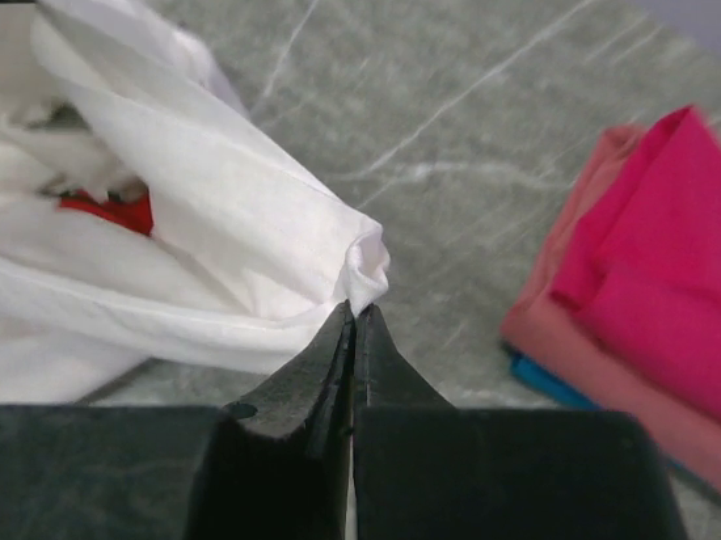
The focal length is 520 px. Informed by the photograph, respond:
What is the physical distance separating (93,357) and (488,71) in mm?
380

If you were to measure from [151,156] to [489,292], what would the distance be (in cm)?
26.7

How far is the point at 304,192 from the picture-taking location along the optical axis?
0.580 feet

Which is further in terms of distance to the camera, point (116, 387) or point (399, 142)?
point (399, 142)

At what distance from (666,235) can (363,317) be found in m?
0.30

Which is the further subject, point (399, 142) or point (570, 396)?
point (399, 142)

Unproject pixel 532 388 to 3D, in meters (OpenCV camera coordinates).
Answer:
(0.129, 0.089, 0.384)

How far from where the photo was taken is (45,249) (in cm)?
32.1

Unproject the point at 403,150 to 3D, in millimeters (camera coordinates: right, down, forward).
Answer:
(35, -98, 417)

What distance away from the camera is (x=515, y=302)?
15.08 inches

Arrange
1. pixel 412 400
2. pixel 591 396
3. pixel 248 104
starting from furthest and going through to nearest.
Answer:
pixel 248 104, pixel 591 396, pixel 412 400

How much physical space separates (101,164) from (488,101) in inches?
12.11

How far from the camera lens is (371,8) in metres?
0.44

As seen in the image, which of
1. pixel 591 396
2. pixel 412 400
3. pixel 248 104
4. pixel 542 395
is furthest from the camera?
pixel 248 104

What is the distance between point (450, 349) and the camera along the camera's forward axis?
38.5 centimetres

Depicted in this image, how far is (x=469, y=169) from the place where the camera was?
418 millimetres

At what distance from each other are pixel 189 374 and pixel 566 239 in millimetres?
286

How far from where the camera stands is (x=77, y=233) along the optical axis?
0.33 metres

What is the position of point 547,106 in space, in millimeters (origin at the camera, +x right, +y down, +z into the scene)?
(163, -142, 438)

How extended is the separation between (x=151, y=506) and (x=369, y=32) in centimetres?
46.4

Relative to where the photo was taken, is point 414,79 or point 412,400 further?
point 414,79

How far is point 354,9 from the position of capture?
442 millimetres

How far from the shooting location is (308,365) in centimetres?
9.9
